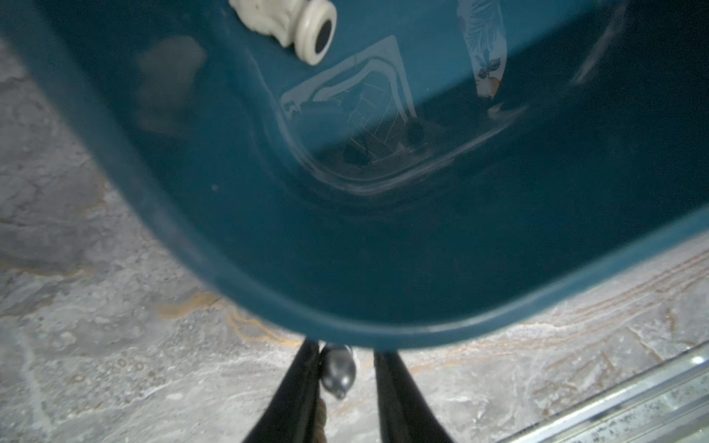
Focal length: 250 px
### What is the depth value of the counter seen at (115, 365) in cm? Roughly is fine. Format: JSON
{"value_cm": 11}

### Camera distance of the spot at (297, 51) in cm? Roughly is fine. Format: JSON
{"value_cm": 8}

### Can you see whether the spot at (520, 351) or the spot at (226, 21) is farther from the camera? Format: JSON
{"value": "spot at (520, 351)"}

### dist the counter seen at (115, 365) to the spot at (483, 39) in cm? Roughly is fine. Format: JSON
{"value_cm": 20}

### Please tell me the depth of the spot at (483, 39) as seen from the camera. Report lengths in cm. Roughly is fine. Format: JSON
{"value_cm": 9}

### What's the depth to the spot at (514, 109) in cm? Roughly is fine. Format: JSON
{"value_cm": 10}

